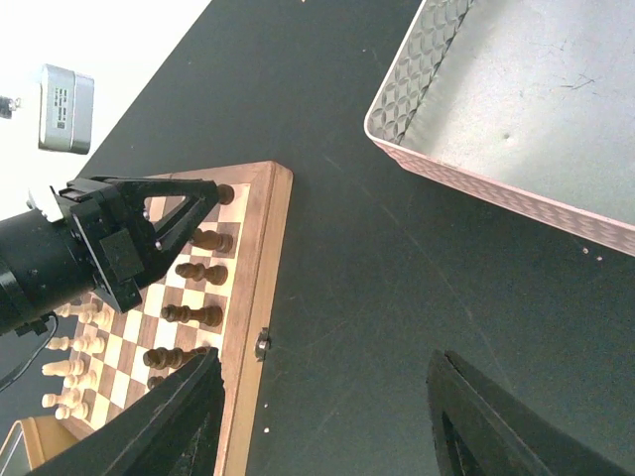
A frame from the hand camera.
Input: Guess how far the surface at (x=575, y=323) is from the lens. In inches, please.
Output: 7.5 in
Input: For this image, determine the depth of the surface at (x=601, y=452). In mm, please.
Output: 176 mm
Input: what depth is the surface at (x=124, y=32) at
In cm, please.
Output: 51.6 cm
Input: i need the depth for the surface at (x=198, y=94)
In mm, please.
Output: 450 mm
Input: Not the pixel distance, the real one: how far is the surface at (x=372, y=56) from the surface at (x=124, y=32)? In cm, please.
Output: 39.0 cm
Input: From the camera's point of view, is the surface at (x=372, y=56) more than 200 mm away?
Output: yes
